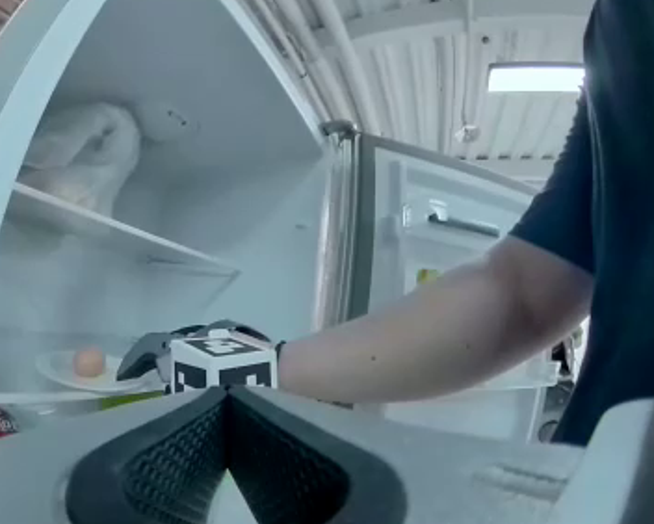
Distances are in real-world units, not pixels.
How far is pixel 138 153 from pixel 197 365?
375mm

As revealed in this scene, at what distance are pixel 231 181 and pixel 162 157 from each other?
0.157 metres

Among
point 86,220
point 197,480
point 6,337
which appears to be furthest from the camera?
point 6,337

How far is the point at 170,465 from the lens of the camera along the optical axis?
63 mm

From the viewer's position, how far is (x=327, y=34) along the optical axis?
1.419 metres

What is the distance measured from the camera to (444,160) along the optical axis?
526 millimetres

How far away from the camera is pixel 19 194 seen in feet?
0.504

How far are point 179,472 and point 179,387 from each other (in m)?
0.150

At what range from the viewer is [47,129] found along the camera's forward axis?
245 millimetres

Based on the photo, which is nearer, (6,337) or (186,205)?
(6,337)

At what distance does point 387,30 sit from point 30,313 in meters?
2.110

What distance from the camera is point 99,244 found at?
1.518ft

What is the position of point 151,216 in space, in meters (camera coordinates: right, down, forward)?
(-0.418, -0.112, 0.580)

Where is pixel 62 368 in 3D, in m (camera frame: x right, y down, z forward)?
(-0.318, 0.144, 0.236)

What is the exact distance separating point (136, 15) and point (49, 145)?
22.2cm

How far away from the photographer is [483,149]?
10.230 ft

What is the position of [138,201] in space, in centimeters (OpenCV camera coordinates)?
(-43.2, -14.4, 54.3)

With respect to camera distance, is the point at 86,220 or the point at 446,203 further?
the point at 446,203

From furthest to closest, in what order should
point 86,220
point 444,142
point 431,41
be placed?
point 444,142
point 431,41
point 86,220

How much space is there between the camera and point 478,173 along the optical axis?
545 millimetres

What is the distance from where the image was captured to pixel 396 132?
9.577 feet

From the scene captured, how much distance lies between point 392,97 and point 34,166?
2735mm

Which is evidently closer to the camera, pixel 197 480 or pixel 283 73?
pixel 197 480
